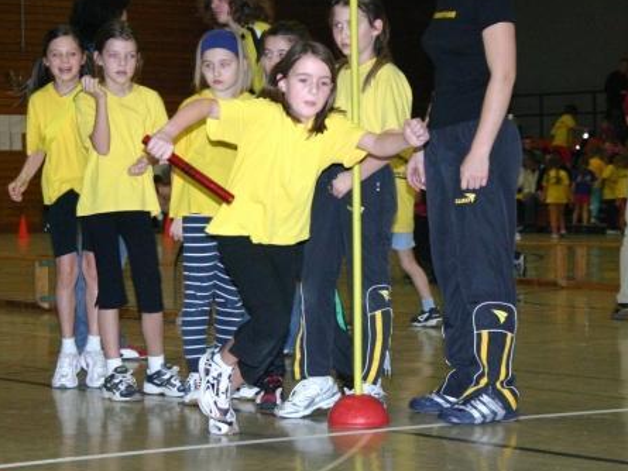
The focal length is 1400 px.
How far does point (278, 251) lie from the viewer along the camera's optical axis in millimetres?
5250

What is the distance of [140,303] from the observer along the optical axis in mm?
6147

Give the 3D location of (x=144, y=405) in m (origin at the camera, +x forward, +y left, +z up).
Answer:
(5.88, 0.71, -0.71)

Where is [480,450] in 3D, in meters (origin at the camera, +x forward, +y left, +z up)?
(4.76, -0.56, -0.73)

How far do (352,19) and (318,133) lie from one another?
1.63 feet

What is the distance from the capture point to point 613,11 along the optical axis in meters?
24.2

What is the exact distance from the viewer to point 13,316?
990 cm

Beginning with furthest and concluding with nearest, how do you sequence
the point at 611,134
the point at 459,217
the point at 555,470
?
the point at 611,134 → the point at 459,217 → the point at 555,470

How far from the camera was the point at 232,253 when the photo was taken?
5209 mm

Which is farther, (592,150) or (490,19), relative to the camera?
(592,150)

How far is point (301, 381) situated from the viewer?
5545 millimetres

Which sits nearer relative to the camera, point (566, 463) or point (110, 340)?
point (566, 463)

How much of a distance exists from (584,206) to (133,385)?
15222mm

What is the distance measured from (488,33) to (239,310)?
1.73 meters

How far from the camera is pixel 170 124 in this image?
16.3ft

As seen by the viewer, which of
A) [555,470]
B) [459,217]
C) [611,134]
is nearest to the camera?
[555,470]

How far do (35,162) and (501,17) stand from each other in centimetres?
258

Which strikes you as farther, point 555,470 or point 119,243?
point 119,243

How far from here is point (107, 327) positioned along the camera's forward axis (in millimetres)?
6158

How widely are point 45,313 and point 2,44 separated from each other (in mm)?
13139

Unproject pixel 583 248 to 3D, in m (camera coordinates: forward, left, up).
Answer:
(11.87, -2.28, -0.11)

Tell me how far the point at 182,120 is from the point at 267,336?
85cm

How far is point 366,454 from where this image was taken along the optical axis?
4.69m
